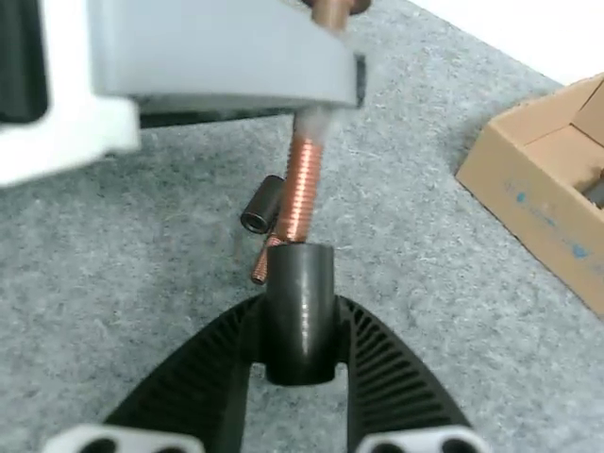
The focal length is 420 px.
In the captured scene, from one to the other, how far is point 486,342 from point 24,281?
0.235 m

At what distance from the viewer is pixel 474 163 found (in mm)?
280

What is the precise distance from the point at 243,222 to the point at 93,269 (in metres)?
0.079

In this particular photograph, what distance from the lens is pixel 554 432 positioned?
202 mm

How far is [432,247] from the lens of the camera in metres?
0.259

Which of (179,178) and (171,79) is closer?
(171,79)

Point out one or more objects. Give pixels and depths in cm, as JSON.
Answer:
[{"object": "loose sleeve", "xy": [262, 204], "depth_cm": 24.0}, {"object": "black sleeve", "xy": [300, 312], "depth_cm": 10.9}, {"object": "cardboard box", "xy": [543, 217], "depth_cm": 25.3}]

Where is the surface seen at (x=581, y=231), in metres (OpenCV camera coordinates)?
(0.149, 0.003, 0.237)

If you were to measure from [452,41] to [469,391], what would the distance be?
34.5 centimetres

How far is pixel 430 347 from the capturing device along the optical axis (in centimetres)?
21.9

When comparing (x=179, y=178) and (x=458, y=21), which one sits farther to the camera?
(x=458, y=21)

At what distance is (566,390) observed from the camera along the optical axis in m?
0.216

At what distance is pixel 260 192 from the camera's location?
0.246 metres

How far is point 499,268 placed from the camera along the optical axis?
0.846ft

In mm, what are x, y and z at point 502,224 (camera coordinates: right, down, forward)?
(124, -2, 281)

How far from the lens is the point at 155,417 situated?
0.254ft

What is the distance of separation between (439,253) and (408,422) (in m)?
0.187
